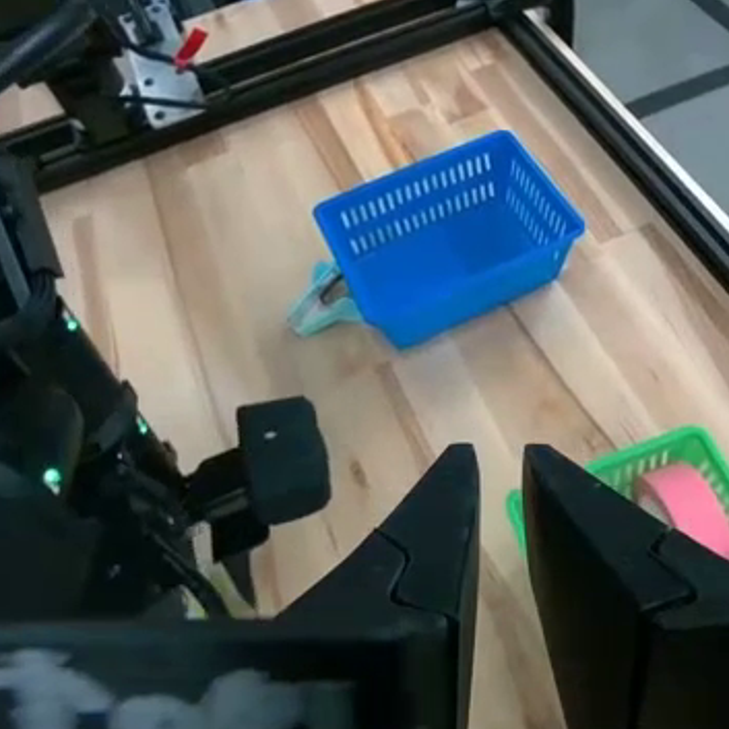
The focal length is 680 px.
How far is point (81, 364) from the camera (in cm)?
25.2
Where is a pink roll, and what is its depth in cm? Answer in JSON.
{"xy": [674, 494], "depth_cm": 33.3}
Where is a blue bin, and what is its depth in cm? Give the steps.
Pixel: (449, 236)
Edges: (422, 161), (490, 309)
Size in pixels = √((490 - 422)² + (309 - 161)²) = 163 px
True size ≈ 12.0 cm
Distance from the camera = focal length · true size / size in pixels = 680 · 12.0 / 163 = 50.1 cm
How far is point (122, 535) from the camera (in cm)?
23.5
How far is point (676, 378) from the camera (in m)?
0.44
